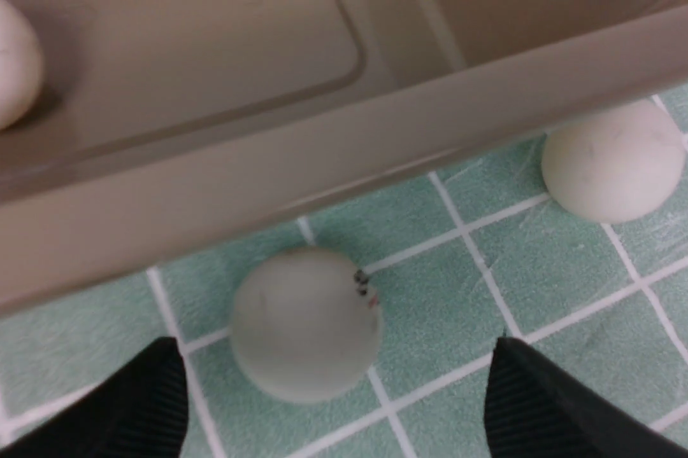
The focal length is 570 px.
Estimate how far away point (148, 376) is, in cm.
9.7
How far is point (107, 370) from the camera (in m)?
0.16
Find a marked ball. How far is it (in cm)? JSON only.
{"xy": [305, 324], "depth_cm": 13.8}
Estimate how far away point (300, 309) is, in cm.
14.0
